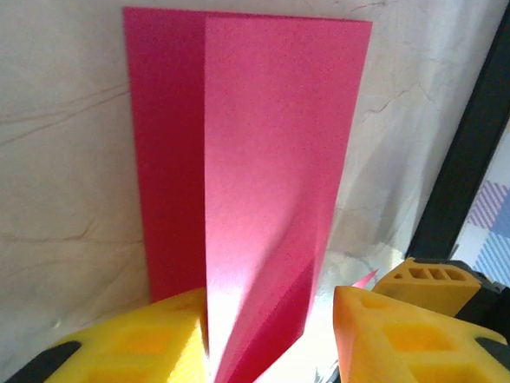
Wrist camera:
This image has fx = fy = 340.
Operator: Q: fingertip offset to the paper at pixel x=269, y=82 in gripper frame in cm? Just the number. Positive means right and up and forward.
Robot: [-0.2, 5.8, 0.8]
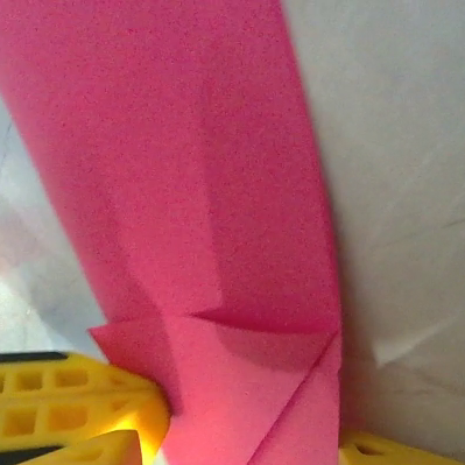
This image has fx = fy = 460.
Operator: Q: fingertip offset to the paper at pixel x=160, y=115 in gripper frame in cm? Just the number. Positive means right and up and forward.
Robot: [-1.4, 6.1, 3.3]
